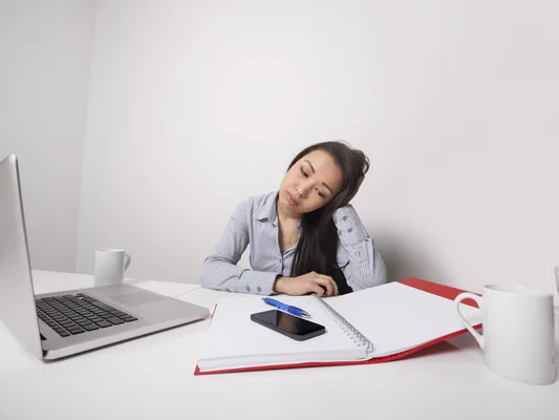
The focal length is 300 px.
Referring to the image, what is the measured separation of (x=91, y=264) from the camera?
71.4 inches

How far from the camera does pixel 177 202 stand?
65.7 inches

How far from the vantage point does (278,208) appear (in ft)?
3.60

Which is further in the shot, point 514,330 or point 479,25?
point 479,25

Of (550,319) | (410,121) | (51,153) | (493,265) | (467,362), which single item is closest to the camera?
(550,319)

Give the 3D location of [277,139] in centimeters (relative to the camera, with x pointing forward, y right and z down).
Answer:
(142, -1, -33)

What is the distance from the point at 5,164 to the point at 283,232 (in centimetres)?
82

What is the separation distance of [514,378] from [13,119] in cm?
200

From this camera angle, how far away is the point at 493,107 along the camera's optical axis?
3.03 feet

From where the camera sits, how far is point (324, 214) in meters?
1.01

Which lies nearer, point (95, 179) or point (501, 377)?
point (501, 377)

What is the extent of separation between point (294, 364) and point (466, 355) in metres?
0.24

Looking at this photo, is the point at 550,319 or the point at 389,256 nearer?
the point at 550,319

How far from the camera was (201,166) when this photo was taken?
1627mm

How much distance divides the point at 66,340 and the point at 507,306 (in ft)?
1.75

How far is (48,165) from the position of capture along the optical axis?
1678mm

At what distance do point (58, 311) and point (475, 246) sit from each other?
3.56ft

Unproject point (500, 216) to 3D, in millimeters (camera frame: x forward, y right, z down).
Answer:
(899, 673, 21)

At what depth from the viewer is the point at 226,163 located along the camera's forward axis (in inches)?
61.3

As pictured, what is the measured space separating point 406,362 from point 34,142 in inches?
75.5

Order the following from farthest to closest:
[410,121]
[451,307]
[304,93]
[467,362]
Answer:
[304,93]
[410,121]
[451,307]
[467,362]

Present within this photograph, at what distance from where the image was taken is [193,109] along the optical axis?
168cm

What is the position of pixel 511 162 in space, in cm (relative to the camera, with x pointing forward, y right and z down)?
(89, 70, -14)
